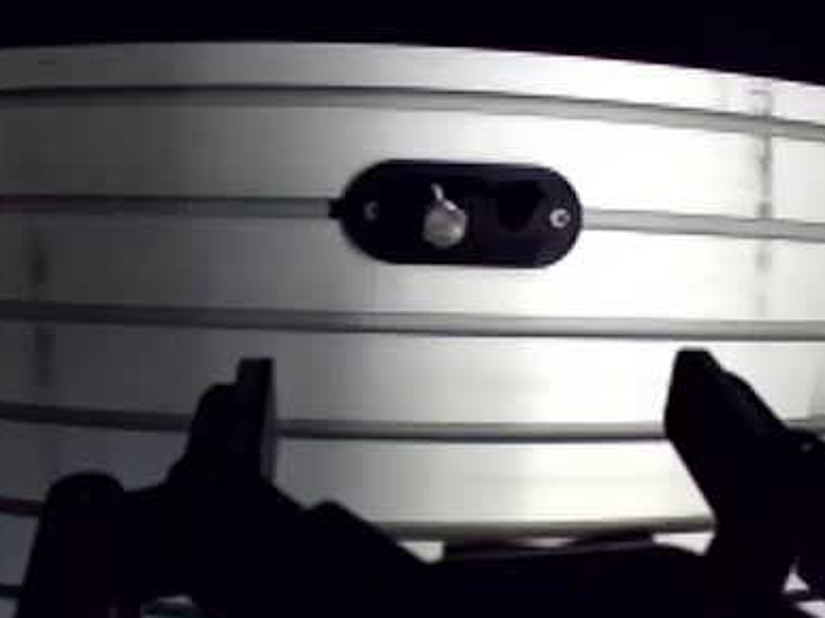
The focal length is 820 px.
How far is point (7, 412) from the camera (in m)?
0.376
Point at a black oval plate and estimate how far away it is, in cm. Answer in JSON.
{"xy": [382, 233], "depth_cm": 35.0}
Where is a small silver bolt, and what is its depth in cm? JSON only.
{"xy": [446, 216], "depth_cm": 30.5}
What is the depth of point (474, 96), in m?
0.356
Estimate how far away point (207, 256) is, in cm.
36.2
